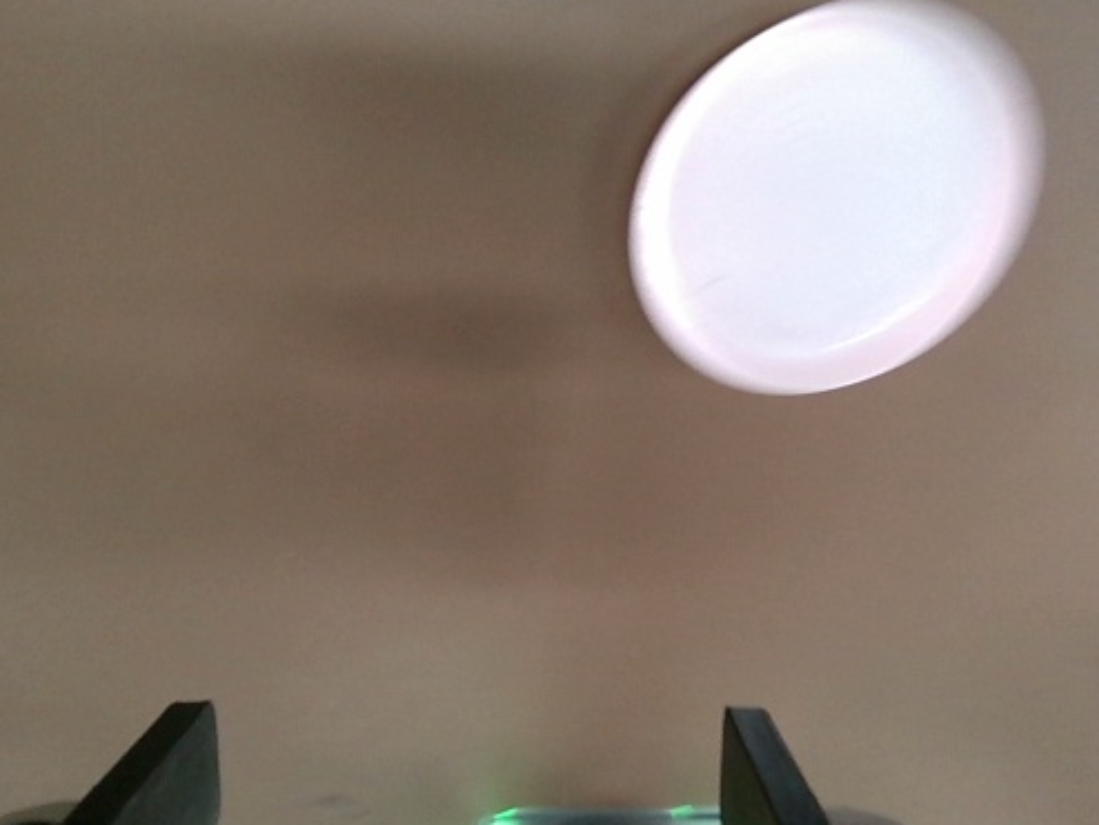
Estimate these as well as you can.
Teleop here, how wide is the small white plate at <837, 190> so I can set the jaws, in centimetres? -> The small white plate at <837, 190>: about 20.4cm.
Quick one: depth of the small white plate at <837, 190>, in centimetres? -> 41.1cm, roughly.
